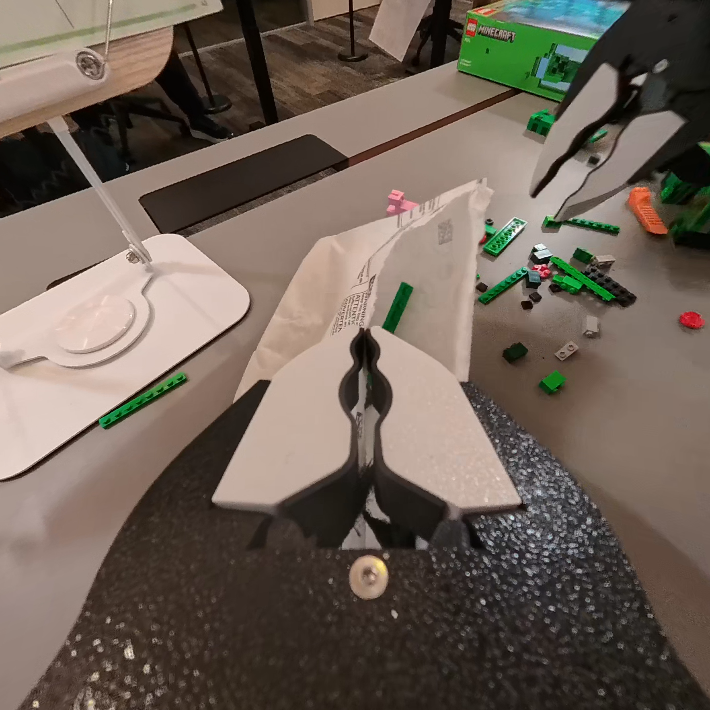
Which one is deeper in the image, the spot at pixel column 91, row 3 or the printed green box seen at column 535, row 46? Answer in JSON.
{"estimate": "printed green box seen at column 535, row 46"}

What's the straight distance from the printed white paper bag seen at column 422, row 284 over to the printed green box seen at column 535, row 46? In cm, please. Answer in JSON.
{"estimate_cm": 58.6}

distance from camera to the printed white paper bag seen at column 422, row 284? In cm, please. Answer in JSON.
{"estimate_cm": 16.0}

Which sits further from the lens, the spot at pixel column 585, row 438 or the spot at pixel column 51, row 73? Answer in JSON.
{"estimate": "spot at pixel column 585, row 438"}

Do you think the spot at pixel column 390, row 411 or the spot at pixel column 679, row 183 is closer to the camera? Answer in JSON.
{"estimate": "spot at pixel column 390, row 411"}

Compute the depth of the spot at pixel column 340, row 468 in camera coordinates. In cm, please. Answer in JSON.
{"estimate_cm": 7.1}

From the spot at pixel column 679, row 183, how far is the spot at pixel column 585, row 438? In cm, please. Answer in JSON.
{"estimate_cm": 32.0}

